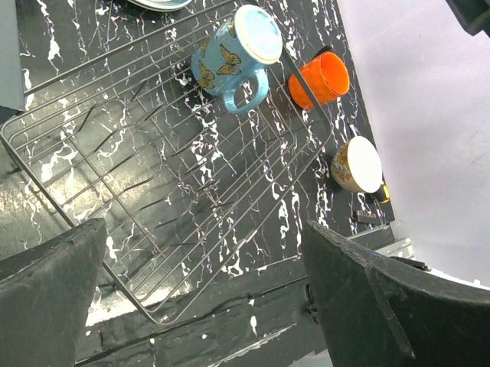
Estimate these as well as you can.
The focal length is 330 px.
[request] Which half of the frame is the better place to drop a tool that must not touch the part of the dish rack at [135, 154], right or left?
1: right
2: left
[reply] 1
[request] Which side edge of the image, right or left, would the dish rack at [135, 154] reach first if pushed sideways along the shortest route out?
1: right
2: left
[reply] 2
